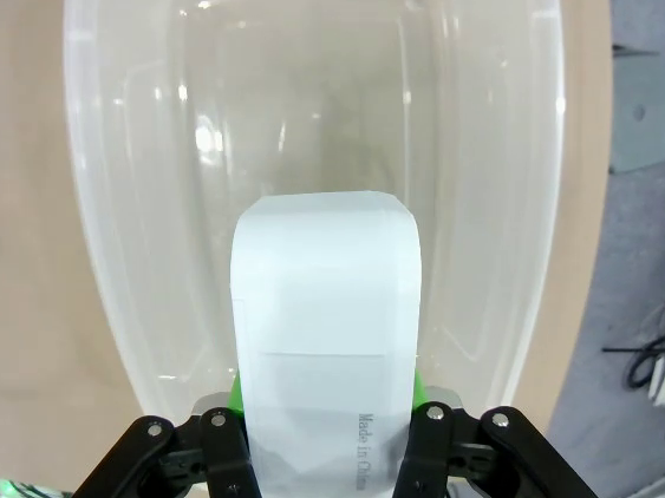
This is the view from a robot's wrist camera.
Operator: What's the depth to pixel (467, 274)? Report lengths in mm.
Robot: 280 mm
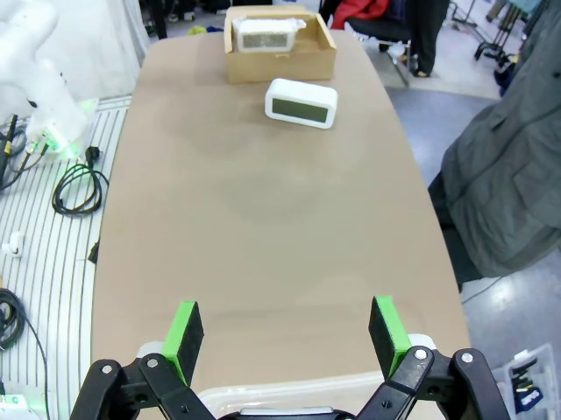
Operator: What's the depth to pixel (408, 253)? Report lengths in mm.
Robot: 500 mm
